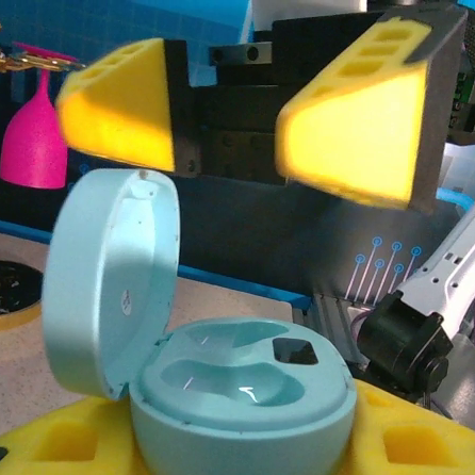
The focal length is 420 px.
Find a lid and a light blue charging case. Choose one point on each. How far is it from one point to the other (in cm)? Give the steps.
Lid: at (142, 226), depth ≈ 8.3 cm
Light blue charging case: at (214, 423), depth ≈ 5.6 cm
Difference across the image ≈ 3.3 cm
Depth difference = 8.3 - 5.6 = 2.7 cm
Straight-line distance = √(difference across the image² + depth difference²) = √(3.3² + 2.7²) = 4.3 cm
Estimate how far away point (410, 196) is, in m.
0.109
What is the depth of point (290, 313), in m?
0.686
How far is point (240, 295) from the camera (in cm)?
70.7
